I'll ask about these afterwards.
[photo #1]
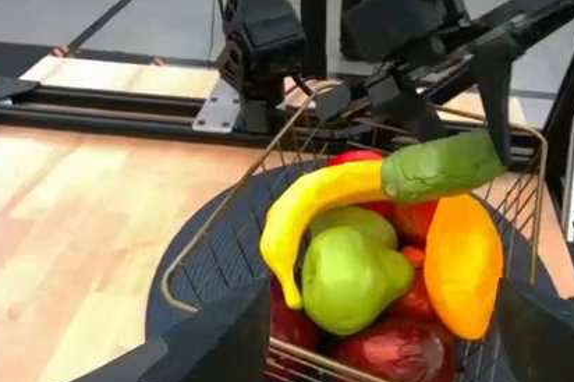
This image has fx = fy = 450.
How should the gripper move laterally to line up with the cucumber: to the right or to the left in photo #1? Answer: right
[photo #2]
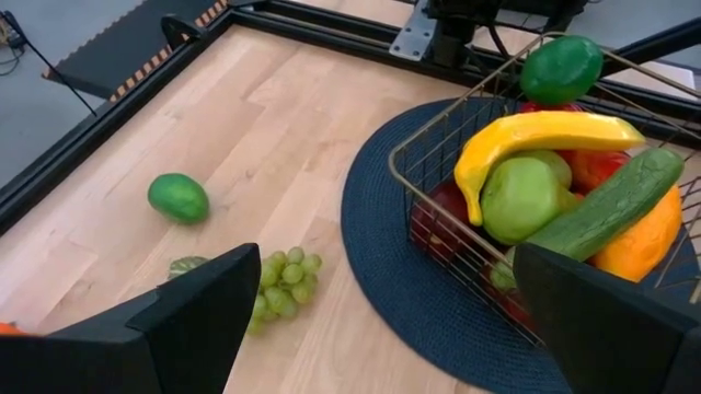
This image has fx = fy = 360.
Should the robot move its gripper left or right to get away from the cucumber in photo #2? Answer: left
